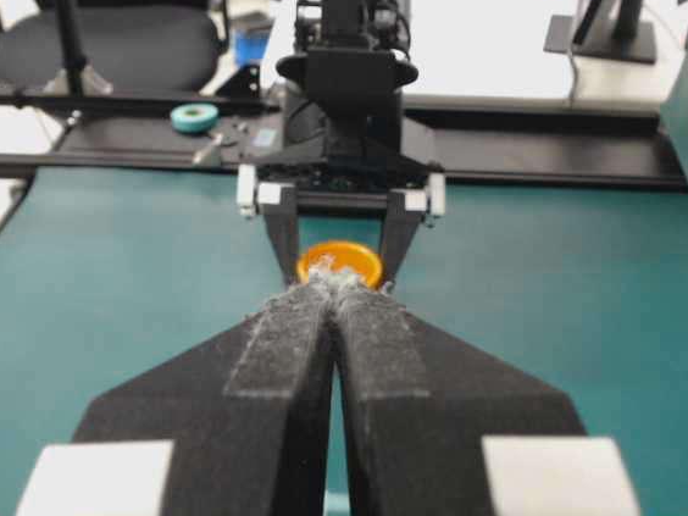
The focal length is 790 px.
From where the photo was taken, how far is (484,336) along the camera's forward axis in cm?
56.5

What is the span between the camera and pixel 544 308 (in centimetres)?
59.4

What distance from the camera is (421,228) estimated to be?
0.68 meters

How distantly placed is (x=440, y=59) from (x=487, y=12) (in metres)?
0.22

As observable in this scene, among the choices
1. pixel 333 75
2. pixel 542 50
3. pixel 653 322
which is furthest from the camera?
pixel 542 50

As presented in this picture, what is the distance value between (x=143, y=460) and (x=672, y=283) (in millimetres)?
611

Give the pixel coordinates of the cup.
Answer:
(338, 258)

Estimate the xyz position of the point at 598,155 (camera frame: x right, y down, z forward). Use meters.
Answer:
(0.252, -0.101, 0.786)

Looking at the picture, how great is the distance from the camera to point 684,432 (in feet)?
1.62

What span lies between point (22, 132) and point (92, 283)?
31.2 centimetres

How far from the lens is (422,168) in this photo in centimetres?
47.3

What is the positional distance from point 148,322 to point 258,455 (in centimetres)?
51.3

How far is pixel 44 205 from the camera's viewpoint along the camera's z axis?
0.71 metres

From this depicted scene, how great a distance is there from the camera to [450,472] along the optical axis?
3.11 inches

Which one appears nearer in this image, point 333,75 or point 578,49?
point 333,75

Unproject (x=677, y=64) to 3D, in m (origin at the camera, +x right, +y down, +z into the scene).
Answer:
(0.434, -0.252, 1.032)

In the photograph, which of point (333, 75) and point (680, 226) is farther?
point (680, 226)

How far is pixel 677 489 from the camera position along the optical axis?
1.494 feet
